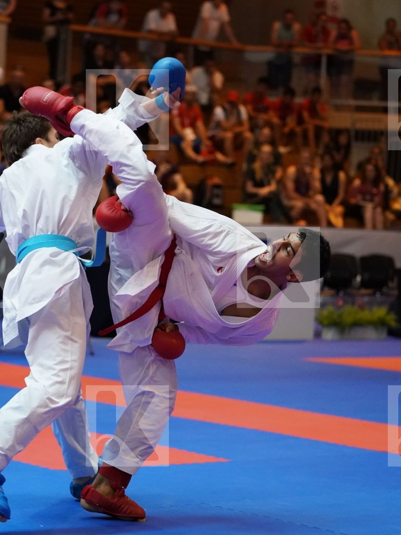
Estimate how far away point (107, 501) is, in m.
6.697
